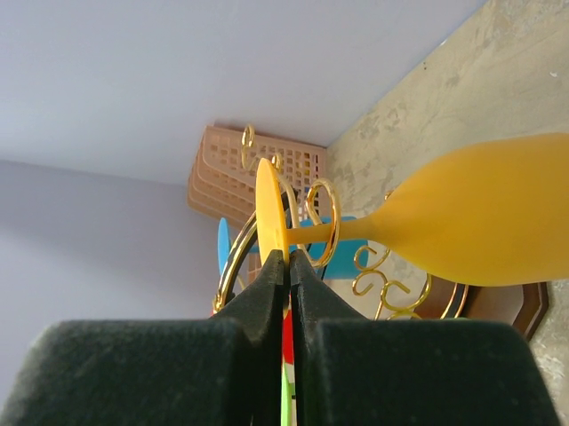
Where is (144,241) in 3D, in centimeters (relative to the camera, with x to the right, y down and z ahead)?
(-40.5, 6.7, 96.5)

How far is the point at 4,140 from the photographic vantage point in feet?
2.581

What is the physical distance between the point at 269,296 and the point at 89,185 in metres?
1.016

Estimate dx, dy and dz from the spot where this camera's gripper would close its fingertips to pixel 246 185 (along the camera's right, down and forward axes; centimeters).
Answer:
(-9.8, -8.8, 64.2)

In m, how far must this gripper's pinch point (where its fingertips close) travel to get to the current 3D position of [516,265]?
0.106

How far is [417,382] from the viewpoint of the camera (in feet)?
0.100

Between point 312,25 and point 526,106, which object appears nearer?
point 526,106

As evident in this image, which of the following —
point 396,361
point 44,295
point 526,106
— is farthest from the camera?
point 44,295

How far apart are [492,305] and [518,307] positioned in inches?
1.05

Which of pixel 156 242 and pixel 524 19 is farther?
pixel 156 242

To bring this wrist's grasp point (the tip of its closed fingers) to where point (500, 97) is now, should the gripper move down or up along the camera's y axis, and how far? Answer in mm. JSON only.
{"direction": "up", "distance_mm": 152}

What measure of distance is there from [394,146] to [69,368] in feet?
1.898

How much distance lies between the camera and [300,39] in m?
0.495

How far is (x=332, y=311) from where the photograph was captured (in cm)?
8.2

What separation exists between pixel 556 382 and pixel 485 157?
26.9 cm

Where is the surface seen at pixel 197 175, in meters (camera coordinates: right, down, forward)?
(-0.218, -0.100, 0.820)

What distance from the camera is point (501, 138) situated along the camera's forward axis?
1.258 feet

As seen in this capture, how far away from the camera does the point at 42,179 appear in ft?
2.964

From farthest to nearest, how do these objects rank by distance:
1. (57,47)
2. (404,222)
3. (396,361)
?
1. (57,47)
2. (404,222)
3. (396,361)

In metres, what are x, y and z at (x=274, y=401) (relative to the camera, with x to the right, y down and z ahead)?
(-0.003, 0.038, 0.071)

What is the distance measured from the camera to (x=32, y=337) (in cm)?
81.6

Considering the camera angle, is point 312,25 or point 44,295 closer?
point 312,25

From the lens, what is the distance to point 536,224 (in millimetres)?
152

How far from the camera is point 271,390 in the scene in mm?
61

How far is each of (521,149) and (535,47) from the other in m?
0.279

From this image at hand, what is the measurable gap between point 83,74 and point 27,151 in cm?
39.6

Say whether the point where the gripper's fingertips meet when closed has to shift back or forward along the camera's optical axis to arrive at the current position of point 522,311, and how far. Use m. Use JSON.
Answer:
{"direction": "forward", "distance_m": 0.183}
